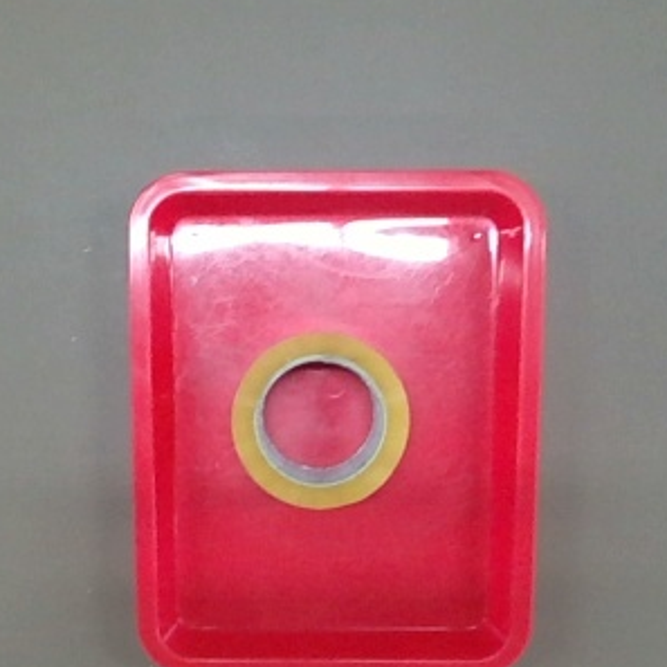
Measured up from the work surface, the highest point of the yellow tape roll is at 42 millimetres.
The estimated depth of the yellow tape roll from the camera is 559 millimetres.
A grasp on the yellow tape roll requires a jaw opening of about 112 millimetres.
